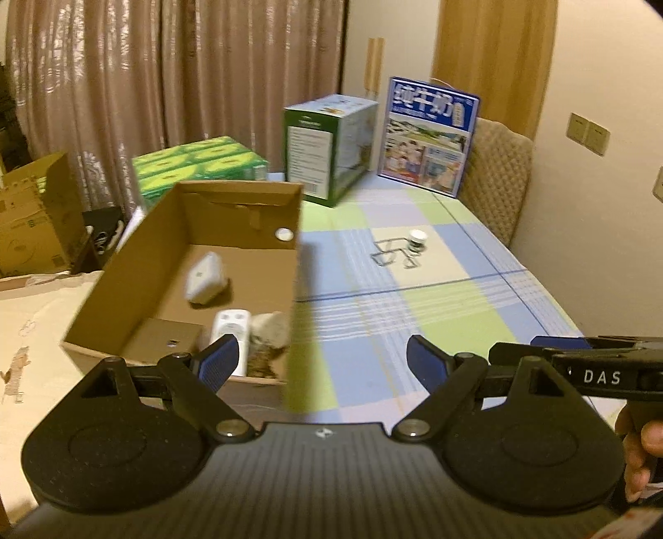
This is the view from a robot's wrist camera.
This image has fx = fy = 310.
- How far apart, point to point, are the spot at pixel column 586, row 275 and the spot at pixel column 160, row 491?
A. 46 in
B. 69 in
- A
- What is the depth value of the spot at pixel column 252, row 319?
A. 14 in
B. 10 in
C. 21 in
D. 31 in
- A
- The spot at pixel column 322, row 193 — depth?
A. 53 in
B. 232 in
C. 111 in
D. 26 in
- D
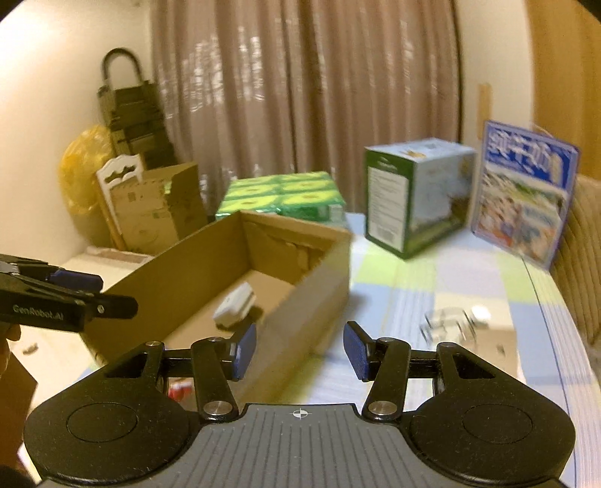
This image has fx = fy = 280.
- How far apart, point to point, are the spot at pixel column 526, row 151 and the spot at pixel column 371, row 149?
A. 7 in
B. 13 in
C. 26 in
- B
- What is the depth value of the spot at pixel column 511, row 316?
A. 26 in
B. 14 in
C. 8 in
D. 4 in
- B
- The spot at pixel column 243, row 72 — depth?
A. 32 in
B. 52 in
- B
